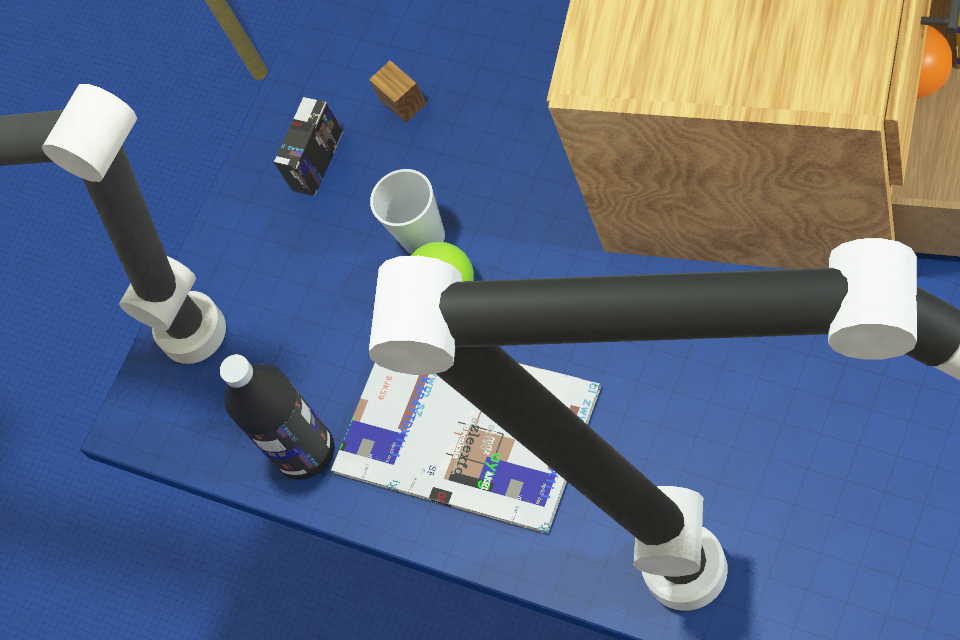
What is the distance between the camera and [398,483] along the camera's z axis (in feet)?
6.707

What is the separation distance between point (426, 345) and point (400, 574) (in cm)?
140.2

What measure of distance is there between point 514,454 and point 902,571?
1.361ft

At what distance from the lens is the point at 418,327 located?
4.590 feet

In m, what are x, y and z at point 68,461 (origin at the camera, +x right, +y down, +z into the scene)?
(-0.631, 0.217, 2.965)

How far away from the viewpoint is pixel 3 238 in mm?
3176

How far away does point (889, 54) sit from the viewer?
1789 millimetres

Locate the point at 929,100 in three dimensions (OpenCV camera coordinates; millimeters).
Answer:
(484, -236, 2082)

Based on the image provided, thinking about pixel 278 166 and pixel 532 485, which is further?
pixel 278 166

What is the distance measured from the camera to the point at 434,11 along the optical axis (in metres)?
2.311

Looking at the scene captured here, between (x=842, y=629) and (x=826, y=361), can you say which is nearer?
(x=842, y=629)

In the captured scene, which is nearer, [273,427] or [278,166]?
[273,427]

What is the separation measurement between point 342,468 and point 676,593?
39.6cm

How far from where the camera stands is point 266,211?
88.37 inches

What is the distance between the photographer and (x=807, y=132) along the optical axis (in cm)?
178.8

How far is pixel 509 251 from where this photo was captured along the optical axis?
2145 mm

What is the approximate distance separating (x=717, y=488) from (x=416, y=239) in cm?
43.4

